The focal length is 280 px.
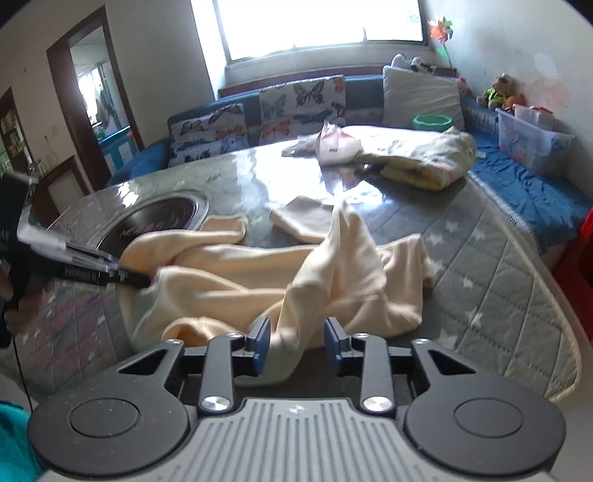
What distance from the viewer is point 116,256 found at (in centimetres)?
41.0

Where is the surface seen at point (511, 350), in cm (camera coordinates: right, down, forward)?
(18.8, 8.2, 17.5)

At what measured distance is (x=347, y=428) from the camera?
4.8 cm

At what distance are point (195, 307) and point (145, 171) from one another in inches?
67.45

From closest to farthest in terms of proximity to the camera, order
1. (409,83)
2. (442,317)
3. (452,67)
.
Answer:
(442,317)
(409,83)
(452,67)

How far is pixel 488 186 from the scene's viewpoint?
0.916 meters

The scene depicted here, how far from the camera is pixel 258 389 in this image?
20.0cm

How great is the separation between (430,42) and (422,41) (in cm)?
9.3

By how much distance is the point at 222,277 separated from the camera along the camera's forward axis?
29.1 centimetres

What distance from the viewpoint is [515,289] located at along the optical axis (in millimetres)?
219

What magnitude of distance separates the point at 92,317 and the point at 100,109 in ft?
14.422

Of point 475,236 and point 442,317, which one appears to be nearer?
point 442,317

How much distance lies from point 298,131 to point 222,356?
187.7cm

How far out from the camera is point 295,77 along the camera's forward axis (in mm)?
1992

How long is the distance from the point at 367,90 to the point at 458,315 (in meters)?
1.940

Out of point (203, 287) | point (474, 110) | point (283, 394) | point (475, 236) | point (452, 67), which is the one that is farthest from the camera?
point (452, 67)

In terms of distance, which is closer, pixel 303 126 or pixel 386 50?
pixel 303 126

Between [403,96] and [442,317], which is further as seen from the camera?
[403,96]

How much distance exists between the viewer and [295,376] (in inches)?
8.12

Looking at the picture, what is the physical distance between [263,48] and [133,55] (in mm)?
1271

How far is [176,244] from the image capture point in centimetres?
29.3

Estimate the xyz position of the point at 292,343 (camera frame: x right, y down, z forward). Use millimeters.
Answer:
(-2, 53, 164)

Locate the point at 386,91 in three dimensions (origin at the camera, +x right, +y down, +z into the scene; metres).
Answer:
(0.630, -1.145, 1.603)
